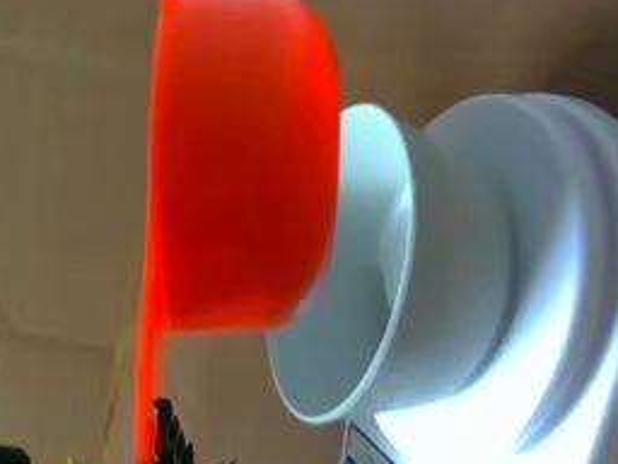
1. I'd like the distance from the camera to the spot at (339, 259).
14.0 in
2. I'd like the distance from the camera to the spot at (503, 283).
10.7 in
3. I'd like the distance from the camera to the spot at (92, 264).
41.3 in
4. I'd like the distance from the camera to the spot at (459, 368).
10.8 in
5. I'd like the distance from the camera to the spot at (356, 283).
13.9 in
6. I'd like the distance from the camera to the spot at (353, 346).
13.4 in
